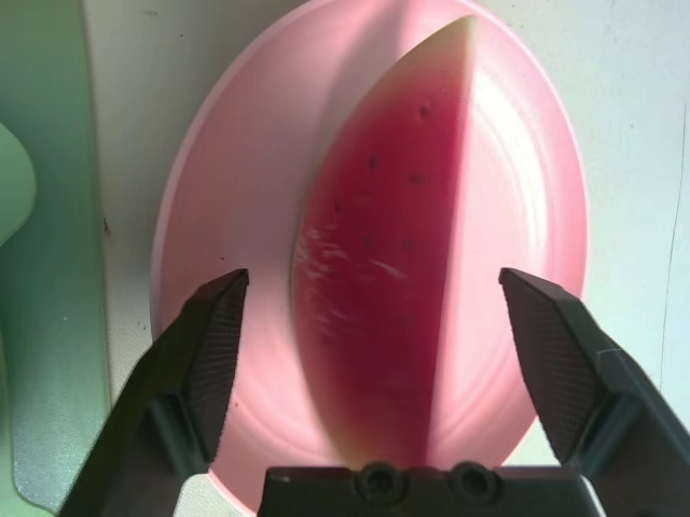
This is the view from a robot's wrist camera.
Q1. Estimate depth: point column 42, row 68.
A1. Depth: 10.4 centimetres.

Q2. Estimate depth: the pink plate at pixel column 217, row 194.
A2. Depth: 13.1 centimetres.

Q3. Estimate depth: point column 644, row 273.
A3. Depth: 27.2 centimetres.

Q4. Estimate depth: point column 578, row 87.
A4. Depth: 21.4 centimetres.

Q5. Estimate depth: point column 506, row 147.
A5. Depth: 18.7 centimetres.

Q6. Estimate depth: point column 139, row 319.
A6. Depth: 12.4 centimetres.

